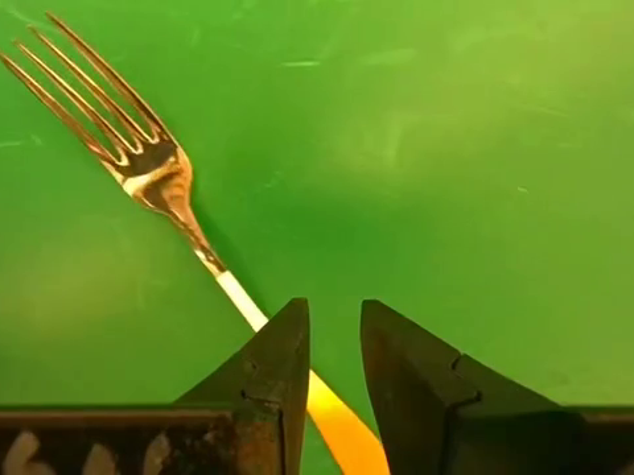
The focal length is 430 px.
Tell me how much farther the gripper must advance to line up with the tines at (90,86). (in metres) 0.05 metres
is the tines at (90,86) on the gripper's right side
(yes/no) no
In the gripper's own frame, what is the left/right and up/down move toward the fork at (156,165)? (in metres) left: 0.06 metres and up: 0.03 metres
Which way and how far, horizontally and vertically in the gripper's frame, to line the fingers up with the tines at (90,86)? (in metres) left: 0.08 metres and up: 0.06 metres
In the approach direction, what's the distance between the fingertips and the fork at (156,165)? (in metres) 0.05 metres
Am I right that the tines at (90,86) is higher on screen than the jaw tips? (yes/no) yes
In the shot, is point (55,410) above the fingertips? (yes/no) no
